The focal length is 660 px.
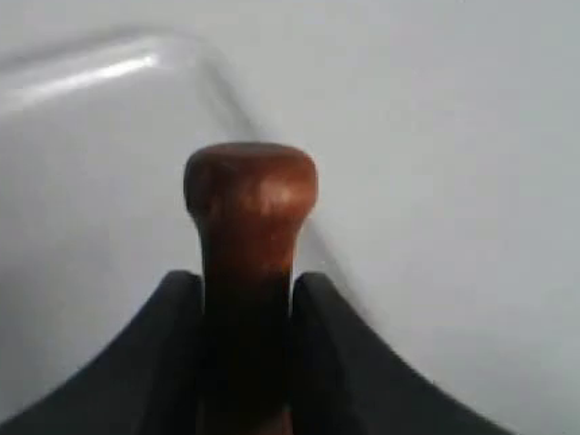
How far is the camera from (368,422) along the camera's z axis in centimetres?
7.2

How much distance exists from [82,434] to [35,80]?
234mm

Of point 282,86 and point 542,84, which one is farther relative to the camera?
point 542,84

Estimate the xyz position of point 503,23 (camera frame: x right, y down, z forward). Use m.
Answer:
(0.114, -0.104, 0.362)

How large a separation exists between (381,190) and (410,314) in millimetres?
55

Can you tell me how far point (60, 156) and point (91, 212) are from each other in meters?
0.03

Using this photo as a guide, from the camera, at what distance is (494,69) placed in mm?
344

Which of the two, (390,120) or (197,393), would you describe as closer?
(197,393)

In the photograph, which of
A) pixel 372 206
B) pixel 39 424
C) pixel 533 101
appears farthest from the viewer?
pixel 533 101

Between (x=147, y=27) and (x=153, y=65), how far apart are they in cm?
2.5

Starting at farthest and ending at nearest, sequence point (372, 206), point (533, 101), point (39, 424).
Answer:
point (533, 101), point (372, 206), point (39, 424)

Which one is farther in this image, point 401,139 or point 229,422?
point 401,139

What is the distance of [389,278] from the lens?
0.27 m

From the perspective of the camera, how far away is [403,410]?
0.248ft

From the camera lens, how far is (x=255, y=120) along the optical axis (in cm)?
29.0

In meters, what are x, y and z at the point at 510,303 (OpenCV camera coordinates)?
(0.089, 0.034, 0.283)

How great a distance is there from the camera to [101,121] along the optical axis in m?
0.27

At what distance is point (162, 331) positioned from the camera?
3.61 inches

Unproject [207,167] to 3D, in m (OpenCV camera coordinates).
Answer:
(-0.014, -0.008, 0.108)

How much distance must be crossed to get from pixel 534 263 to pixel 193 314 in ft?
0.74

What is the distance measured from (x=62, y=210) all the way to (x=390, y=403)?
0.20 metres

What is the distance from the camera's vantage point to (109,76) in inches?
10.99

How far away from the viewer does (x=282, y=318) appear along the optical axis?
0.323 ft
